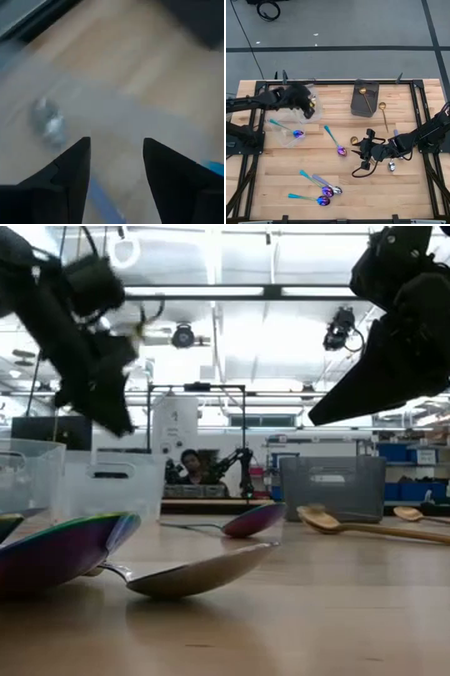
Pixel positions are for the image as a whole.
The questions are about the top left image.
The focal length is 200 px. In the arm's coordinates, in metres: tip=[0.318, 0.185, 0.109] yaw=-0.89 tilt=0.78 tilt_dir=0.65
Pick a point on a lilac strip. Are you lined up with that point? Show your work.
Lilac strip: pixel (104, 196)
Where the gripper would land, going straight down: (109, 175)
Error right in the image ≈ -0.006 m
Error up in the image ≈ -0.020 m
Image right, in the arm's axes = (cos(yaw), sin(yaw)) = (cos(-0.89), sin(-0.89)) = (0.629, -0.777)
Image up, in the arm's axes = (-sin(yaw), cos(yaw)) = (0.777, 0.629)
Move = error right × image right + error up × image up = -0.006 × (0.629, -0.777) + (-0.020) × (0.777, 0.629) = (-0.019, -0.008) m
Target = tip + move = (0.318, 0.185) + (-0.019, -0.008) = (0.299, 0.177) m
Distance to move = √((-0.019)² + (-0.008)²) = 0.021 m
Lined up (within 0.02 m)? 0.021 ≥ 0.02, so no
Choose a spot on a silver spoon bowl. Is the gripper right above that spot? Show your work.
Silver spoon bowl: pixel (48, 121)
Where the gripper would land, going straight down: (109, 175)
Error right in the image ≈ -0.066 m
Error up in the image ≈ 0.055 m
Image right, in the arm's axes = (cos(yaw), sin(yaw)) = (cos(-0.89), sin(-0.89)) = (0.629, -0.777)
Image up, in the arm's axes = (-sin(yaw), cos(yaw)) = (0.777, 0.629)
Move = error right × image right + error up × image up = -0.066 × (0.629, -0.777) + 0.055 × (0.777, 0.629) = (0.001, 0.086) m
Target = tip + move = (0.318, 0.185) + (0.001, 0.086) = (0.319, 0.271) m
Distance to move = √(0.001² + 0.086²) = 0.086 m
Lined up (within 0.02 m)? 0.086 ≥ 0.02, so no
